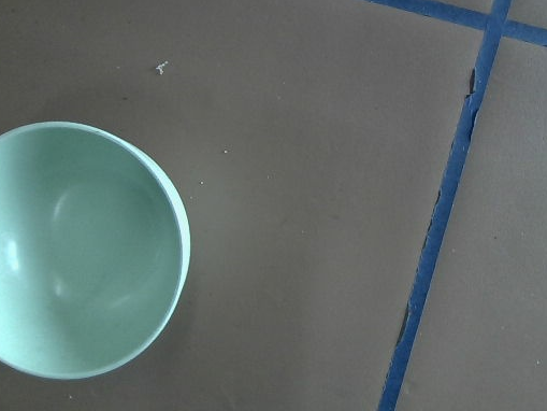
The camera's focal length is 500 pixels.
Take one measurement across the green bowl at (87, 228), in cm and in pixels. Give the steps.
Real size ~ 13.1 cm
Opposite edges: (87, 126), (87, 376)
Apparent size = 376 - 126 = 250 px
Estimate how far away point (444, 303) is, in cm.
30.5
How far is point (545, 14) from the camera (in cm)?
29.5
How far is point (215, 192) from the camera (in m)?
0.310
